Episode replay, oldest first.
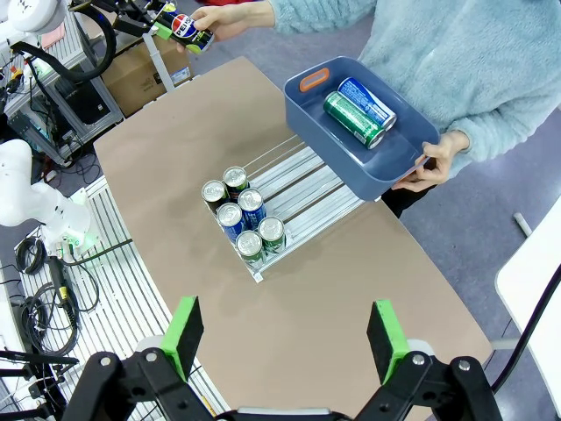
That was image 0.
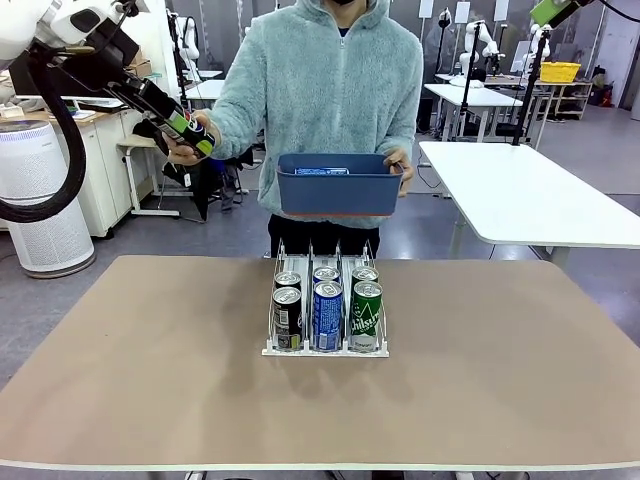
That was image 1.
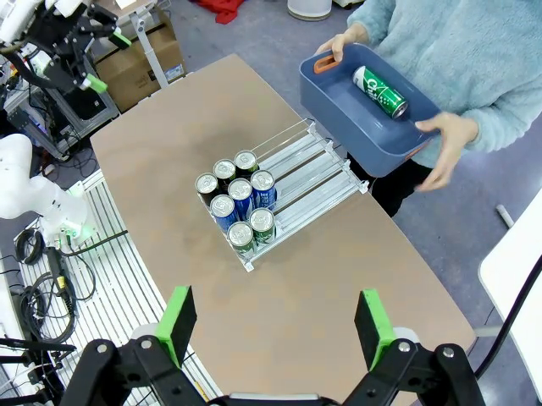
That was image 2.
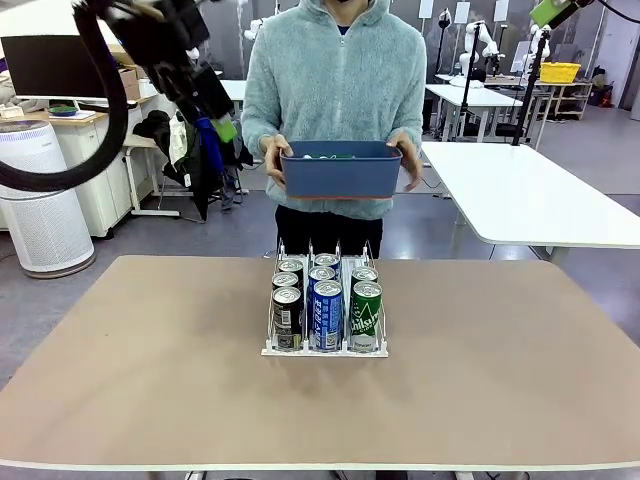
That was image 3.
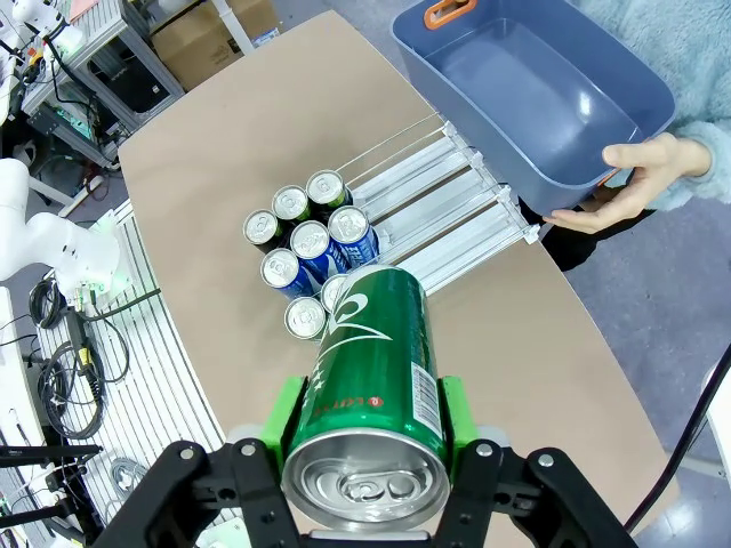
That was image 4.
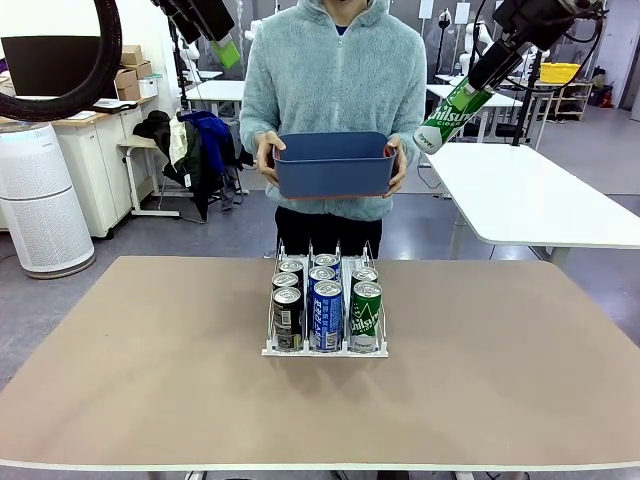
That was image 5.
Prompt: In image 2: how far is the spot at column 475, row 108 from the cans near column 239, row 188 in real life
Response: about 22.1 inches

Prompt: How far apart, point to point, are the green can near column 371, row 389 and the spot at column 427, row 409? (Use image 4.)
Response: about 0.7 inches

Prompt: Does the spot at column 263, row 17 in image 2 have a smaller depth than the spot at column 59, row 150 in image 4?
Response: no

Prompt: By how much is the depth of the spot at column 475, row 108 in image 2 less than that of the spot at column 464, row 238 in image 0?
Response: 44.1 inches

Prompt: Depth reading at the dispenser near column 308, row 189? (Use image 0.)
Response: about 31.5 inches

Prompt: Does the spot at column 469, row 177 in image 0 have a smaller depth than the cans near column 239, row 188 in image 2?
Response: no

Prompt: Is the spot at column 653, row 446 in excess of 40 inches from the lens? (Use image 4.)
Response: no

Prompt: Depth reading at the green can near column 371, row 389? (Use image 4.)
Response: about 4.3 inches

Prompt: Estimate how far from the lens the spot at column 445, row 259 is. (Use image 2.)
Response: about 63.0 inches

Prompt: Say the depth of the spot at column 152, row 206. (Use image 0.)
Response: about 31.8 inches

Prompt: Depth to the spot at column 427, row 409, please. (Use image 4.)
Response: about 4.4 inches

